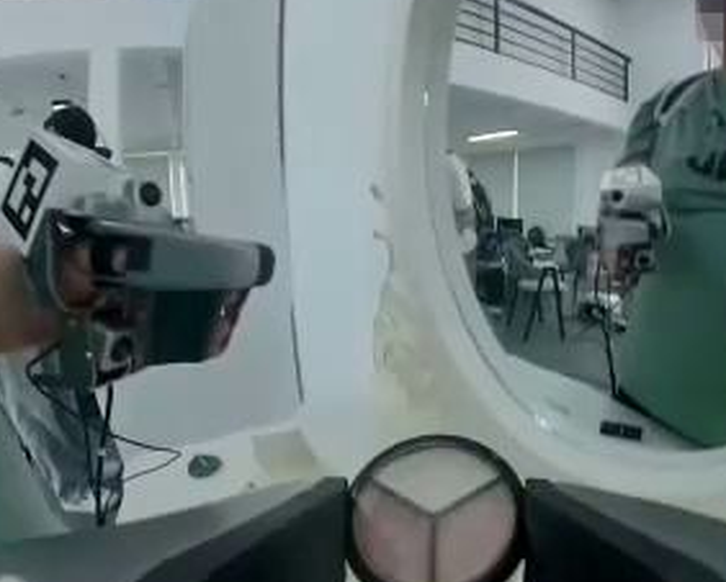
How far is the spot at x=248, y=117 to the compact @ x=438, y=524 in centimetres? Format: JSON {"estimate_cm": 112.8}
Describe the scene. A gripper holds a round, divided compact in front of a white-framed mirror. The mirror reflects someone in green, a handheld device, and a room with chairs and a railed upper level. On the left, another device with a black-and-white marker is held up near a white surface.
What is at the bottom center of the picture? It is a round makeup compact with a dark rim, held between the gripper's jaws.
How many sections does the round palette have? The round palette has three sections.
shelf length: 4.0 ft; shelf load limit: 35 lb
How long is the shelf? 4.0 ft
